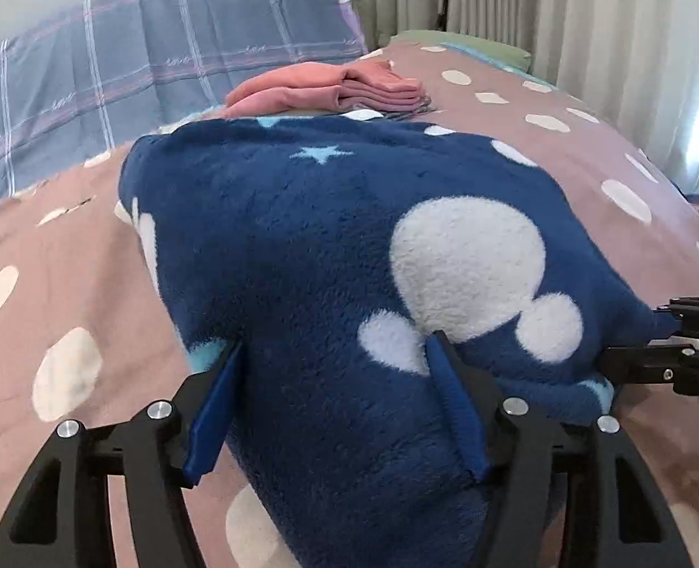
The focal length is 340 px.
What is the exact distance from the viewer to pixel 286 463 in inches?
3.77

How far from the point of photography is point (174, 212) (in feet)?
0.466

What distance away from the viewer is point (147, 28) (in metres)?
0.629

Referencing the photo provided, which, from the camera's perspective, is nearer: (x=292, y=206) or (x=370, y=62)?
(x=292, y=206)

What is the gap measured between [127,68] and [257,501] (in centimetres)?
99.9

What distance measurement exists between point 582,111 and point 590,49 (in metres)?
0.503

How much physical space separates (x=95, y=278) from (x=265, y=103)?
0.959 feet

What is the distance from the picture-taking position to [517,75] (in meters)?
0.662

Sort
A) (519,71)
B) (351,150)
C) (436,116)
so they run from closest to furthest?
(351,150) → (436,116) → (519,71)

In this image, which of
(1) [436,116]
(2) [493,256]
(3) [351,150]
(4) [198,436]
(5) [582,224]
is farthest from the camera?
(1) [436,116]

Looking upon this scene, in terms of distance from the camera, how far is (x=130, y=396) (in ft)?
0.488

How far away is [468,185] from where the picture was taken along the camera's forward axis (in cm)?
14.1

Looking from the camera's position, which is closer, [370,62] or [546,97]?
[370,62]

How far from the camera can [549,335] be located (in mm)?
114

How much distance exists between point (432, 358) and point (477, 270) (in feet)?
0.128

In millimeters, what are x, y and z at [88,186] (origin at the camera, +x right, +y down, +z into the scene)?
(-482, -170, 475)

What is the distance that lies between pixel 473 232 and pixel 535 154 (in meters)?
0.280

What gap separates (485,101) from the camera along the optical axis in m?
0.490

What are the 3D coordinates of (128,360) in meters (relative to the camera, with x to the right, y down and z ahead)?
(-0.127, 0.047, 0.165)

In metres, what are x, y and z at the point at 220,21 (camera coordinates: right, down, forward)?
(-0.385, -0.780, 0.743)

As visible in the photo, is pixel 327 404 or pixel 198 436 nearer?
pixel 198 436

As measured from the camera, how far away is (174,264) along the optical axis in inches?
5.16

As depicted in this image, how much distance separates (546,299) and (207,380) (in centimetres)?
12.3
